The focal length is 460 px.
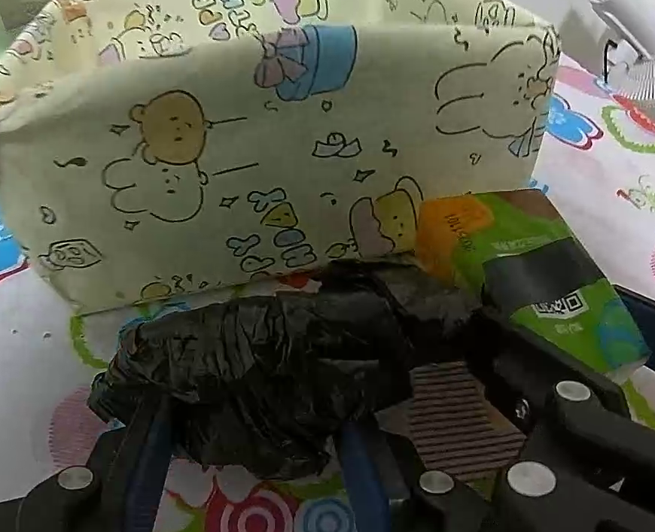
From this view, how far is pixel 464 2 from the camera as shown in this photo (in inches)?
6.80

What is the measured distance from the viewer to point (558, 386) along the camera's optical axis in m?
0.076

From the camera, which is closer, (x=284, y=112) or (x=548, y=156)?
(x=284, y=112)

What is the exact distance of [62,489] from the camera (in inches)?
2.53

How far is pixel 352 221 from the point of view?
16.2 centimetres

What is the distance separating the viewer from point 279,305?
3.80 inches

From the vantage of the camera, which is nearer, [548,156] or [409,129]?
[409,129]

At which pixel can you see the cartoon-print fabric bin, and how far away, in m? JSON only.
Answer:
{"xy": [247, 139], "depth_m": 0.127}

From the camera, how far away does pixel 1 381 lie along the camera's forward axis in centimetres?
14.5

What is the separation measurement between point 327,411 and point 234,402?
0.021 m

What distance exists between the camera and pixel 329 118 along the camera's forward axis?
5.07 inches

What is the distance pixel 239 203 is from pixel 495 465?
0.118m

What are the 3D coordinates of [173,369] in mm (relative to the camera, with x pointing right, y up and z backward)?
(-35, -24, -101)

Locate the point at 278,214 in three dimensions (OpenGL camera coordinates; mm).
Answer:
(-16, 17, -151)

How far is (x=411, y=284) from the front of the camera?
104 millimetres

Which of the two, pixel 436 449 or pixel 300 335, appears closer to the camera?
pixel 300 335

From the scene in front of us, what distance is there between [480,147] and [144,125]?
4.29 inches

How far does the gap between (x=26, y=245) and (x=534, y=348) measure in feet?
0.490

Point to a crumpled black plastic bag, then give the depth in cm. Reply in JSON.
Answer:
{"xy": [247, 385], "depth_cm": 9.7}
